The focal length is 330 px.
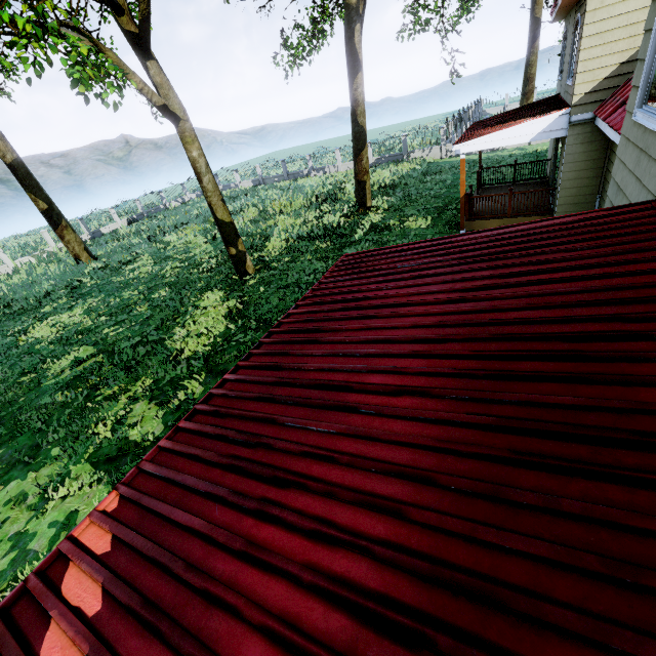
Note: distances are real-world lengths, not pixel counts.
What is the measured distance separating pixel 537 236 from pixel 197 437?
3452 millimetres

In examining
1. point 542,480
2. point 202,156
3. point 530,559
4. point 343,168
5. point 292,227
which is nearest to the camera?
point 530,559

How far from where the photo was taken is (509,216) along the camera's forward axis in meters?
12.0

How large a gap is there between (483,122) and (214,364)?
14.4 metres

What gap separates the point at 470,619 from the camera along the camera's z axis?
103 cm

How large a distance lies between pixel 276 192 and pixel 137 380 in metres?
24.8

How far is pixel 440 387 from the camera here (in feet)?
6.26

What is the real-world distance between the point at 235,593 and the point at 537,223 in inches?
153

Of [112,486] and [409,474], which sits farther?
[112,486]

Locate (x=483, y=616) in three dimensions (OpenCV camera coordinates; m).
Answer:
(0.49, 0.90, 1.03)

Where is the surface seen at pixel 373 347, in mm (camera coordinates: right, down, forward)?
(345, 151, 2484)

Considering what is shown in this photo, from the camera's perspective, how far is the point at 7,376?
36.3 ft

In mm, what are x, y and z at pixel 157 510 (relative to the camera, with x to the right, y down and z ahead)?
(-945, 1013, 1816)

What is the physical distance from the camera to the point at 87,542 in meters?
1.83

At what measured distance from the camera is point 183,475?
1984 millimetres

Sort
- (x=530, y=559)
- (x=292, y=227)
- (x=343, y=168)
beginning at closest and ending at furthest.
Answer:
(x=530, y=559) → (x=292, y=227) → (x=343, y=168)

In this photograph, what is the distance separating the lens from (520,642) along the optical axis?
95 cm

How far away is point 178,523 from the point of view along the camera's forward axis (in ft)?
5.66

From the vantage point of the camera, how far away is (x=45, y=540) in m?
5.55

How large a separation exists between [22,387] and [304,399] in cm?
1191

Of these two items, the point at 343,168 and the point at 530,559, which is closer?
the point at 530,559

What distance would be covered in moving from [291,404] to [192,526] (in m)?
0.88

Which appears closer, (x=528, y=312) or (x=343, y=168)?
(x=528, y=312)
